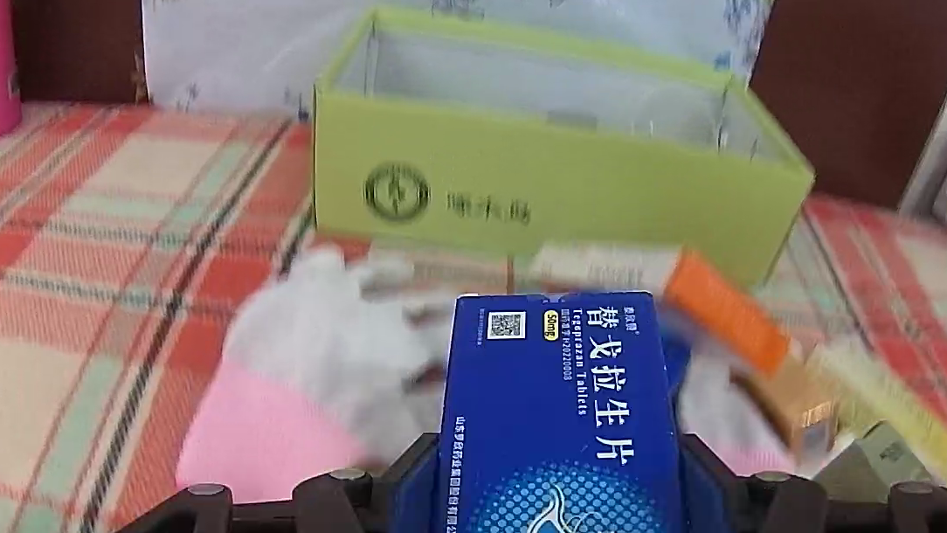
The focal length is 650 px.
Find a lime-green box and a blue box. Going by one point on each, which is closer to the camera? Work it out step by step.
Lime-green box: at (454, 133), depth ≈ 31.8 cm
Blue box: at (556, 504), depth ≈ 11.9 cm
Compare the depths: 11.9 < 31.8
Closer to the camera: blue box
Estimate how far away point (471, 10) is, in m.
0.435
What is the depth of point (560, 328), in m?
0.153
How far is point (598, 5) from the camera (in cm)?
44.3
